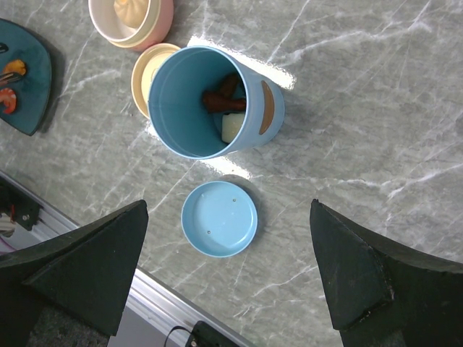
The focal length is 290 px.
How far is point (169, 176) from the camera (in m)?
0.471
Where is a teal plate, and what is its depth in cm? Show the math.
Position in the image: (31, 90)
Edge pixels: (26, 30), (26, 134)
Apparent size = 134 - 30 = 104 px
Actual size: about 18.7 cm
Distance = focal length * actual size / apparent size = 290 * 18.7 / 104 = 52.1 cm
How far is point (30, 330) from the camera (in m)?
0.070
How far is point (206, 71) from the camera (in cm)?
33.1
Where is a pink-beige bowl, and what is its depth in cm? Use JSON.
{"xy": [153, 30], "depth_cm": 39.5}
